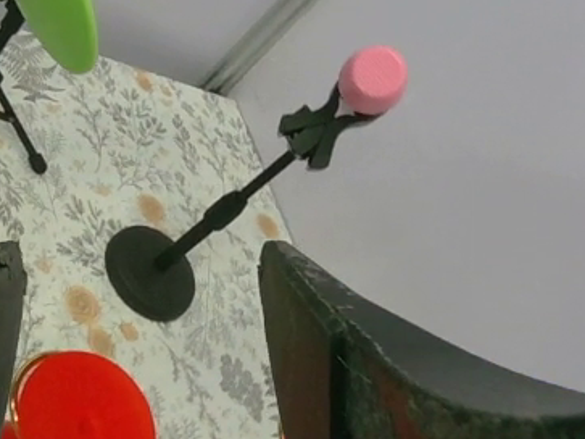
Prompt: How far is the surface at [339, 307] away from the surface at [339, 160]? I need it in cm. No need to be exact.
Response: 84 cm.

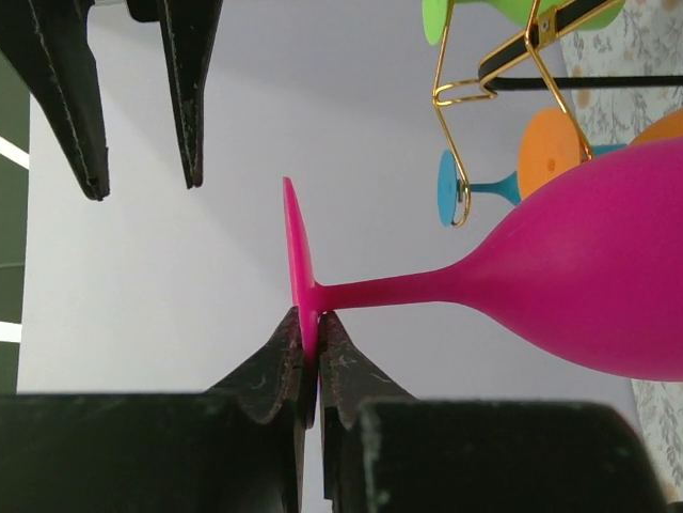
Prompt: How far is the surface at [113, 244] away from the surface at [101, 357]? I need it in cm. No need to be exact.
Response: 18 cm.

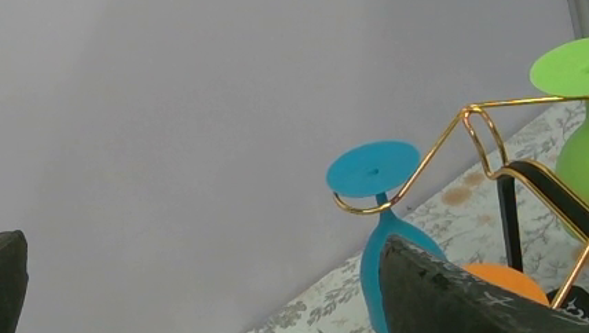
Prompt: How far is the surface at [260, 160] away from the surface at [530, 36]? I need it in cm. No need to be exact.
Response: 45 cm.

